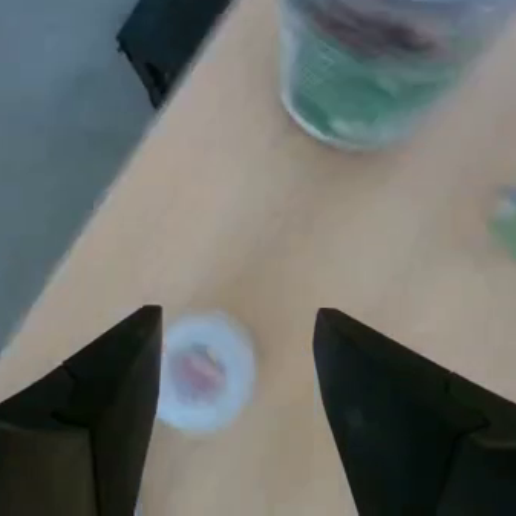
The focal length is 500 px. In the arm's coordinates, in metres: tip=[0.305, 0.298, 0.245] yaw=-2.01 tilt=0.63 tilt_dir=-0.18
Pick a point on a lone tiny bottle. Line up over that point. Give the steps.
Lone tiny bottle: at (202, 371)
Where the gripper would land: (264, 351)
Offset right in the picture: about -0.024 m
Offset up in the picture: about -0.007 m
Picture right, in the arm's axes = (cos(yaw), sin(yaw)) = (cos(-2.01), sin(-2.01)) = (-0.425, -0.905)
Picture up, in the arm's axes = (-sin(yaw), cos(yaw)) = (0.905, -0.425)
Move = offset right * picture right + offset up * picture up = -0.024 * (-0.425, -0.905) + (-0.007) * (0.905, -0.425) = (0.004, 0.025) m
New position = tip + move = (0.305, 0.298) + (0.004, 0.025) = (0.309, 0.323) m
Length of the move = sqrt(0.004^2 + 0.025^2) = 0.025 m
Lined up before moving (within 0.02 m)? 0.025 >= 0.02, so no
